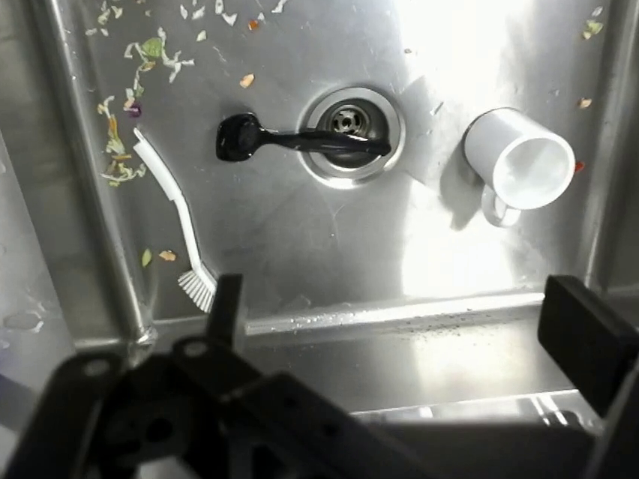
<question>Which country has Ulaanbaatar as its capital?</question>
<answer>Mongolia</answer>
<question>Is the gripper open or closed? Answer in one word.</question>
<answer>Open</answer>
<question>What's the depth of the black utensil located at (x=299, y=141) in this frame, in centimeters? Just the number.</question>
<answer>64</answer>
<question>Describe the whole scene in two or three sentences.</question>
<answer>A metal sink is seen from above, holding a white mug, a white brush and a black utensil lying across the drain. Small scraps of food are scattered around the sink, mostly near the upper left. Dark parts of the gripper show along the bottom of the view.</answer>
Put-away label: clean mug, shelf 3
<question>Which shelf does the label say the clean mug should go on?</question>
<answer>Shelf 3</answer>
<question>Between the white mug located at (x=502, y=151) and point (x=390, y=362), what's closest to the camera?</question>
<answer>white mug located at (x=502, y=151)</answer>
<question>Measure the white mug located at (x=502, y=151) to the drain located at (x=352, y=172), straight line. I need it in centimeters. Just the number.</question>
<answer>17</answer>
<question>What's the camera's distance to the brush located at (x=187, y=226), in centimeters? Just the number.</question>
<answer>68</answer>
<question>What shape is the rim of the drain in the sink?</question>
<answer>Round</answer>
